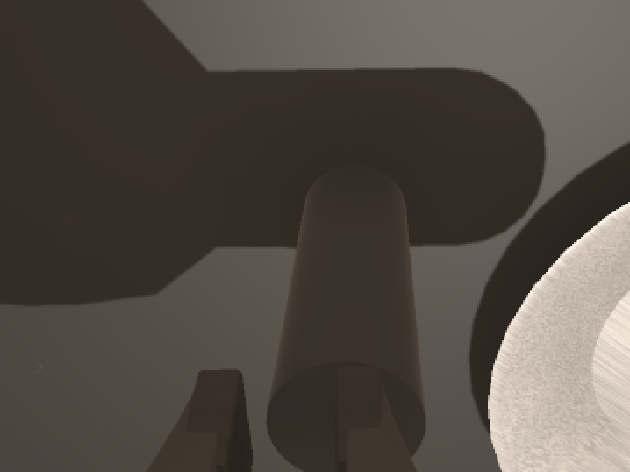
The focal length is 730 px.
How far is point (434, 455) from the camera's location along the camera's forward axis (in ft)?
0.78

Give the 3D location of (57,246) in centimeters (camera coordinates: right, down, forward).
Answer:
(-7.2, 0.3, 20.7)

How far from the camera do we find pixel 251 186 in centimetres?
19.4

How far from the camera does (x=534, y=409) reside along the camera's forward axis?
206mm

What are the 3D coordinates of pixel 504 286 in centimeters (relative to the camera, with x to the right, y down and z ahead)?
(5.4, 1.4, 20.4)

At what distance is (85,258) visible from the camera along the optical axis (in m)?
0.21

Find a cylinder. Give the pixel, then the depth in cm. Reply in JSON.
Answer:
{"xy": [346, 316], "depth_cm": 12.9}

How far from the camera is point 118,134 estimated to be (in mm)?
190

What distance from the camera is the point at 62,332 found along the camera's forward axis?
8.74 inches

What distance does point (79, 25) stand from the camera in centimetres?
17.7

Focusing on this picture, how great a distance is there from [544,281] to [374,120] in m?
0.06

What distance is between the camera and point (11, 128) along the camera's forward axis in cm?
19.1
